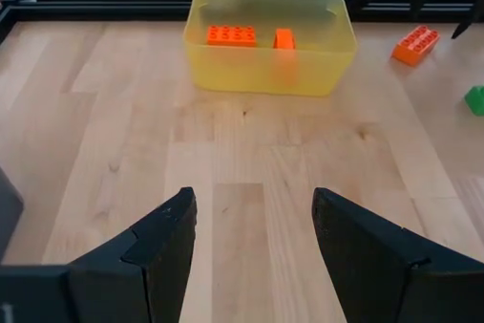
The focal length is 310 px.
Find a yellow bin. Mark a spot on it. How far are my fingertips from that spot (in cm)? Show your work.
Where the fingertips would meet: pixel (254, 208), depth ≈ 11.0 cm
Yellow bin: pixel (260, 69), depth ≈ 34.0 cm
Ahead = object depth - fingertip depth = 34.0 - 11.0 = 23.0 cm
Right of the fingertips ≈ 2.7 cm
Down from the fingertips ≈ -11.2 cm
Distance = √(ahead² + right² + down²) = √(23.0² + 2.7² + (-11.2)²) = 25.7 cm
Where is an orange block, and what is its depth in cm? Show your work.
Pixel: (415, 46)
Edge pixels: (406, 36), (425, 54)
Size in the image = √((425 - 406)² + (54 - 36)²) = 26 px
Real size ≈ 3.5 cm
Distance = focal length × real size / size in the image = 310 × 3.5 / 26 = 41.7 cm
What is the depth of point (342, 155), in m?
0.318
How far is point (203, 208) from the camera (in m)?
0.280
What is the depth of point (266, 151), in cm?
31.9
